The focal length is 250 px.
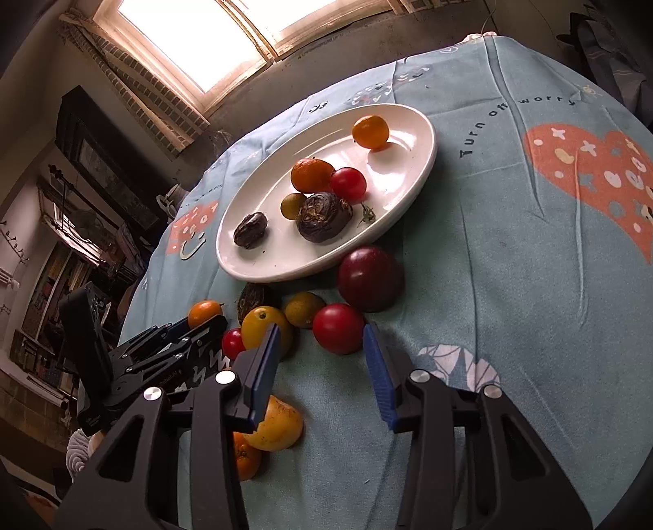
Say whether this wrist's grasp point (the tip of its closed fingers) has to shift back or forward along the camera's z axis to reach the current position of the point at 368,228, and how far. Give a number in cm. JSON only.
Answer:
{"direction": "forward", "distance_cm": 1.9}

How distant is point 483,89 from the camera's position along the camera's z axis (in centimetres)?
19.2

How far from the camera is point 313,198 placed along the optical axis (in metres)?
0.20

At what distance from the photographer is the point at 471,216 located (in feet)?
0.47

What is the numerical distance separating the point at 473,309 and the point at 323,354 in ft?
0.31

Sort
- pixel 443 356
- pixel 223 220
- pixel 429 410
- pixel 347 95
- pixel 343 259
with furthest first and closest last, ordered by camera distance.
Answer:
pixel 347 95
pixel 223 220
pixel 343 259
pixel 443 356
pixel 429 410

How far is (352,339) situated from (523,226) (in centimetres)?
12.5

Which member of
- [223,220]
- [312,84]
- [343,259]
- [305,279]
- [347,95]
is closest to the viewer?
[343,259]

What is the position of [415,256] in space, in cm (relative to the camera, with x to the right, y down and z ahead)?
(6.0, -0.7, 15.5)

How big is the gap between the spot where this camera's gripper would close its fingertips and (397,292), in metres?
0.05

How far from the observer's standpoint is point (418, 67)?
11.74 inches

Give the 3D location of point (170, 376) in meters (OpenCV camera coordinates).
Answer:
(-0.111, 0.080, 0.145)

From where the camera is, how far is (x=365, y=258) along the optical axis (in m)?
0.14

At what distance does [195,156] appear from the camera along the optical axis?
4.098 ft

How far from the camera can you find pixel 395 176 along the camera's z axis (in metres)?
0.20

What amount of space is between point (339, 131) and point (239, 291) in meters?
0.23

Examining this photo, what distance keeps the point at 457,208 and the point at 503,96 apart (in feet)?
0.58

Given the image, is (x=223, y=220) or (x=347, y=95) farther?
(x=347, y=95)

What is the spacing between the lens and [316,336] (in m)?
0.14

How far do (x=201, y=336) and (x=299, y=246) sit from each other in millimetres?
121

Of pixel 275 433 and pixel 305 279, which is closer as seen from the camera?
pixel 275 433

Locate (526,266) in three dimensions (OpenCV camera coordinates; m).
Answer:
(0.111, 0.000, 0.105)

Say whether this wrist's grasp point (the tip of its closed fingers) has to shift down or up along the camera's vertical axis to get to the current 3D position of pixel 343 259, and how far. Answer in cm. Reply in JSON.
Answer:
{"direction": "up", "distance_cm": 4.1}

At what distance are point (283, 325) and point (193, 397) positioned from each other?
0.09m

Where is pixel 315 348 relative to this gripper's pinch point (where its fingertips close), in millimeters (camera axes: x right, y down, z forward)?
(-6, 18, 32)

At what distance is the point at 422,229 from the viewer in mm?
162

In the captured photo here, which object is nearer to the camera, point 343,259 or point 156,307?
point 343,259
